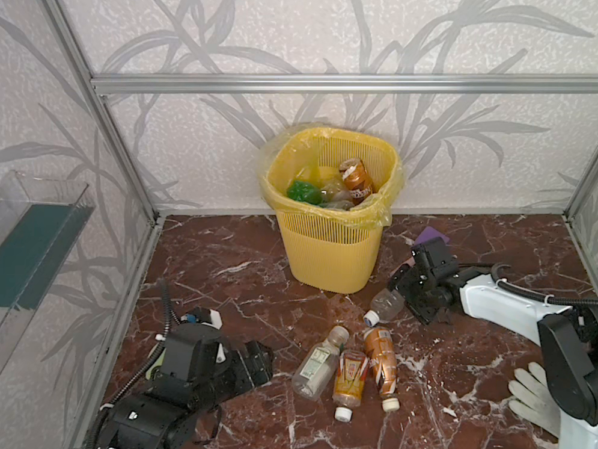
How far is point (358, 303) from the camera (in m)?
1.054
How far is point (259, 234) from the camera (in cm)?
120.6
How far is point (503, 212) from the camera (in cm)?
125.5
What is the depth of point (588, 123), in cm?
108.0
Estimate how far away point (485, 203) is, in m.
1.284
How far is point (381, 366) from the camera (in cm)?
89.4
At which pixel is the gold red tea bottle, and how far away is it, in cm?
(350, 372), 88.0 cm
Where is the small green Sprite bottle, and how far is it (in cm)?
(305, 191), 100.2 cm
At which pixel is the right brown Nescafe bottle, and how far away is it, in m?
(358, 182), 1.010 m
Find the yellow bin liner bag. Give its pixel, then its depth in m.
(288, 150), 0.962 m
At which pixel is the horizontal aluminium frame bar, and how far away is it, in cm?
(104, 83), 96.3 cm
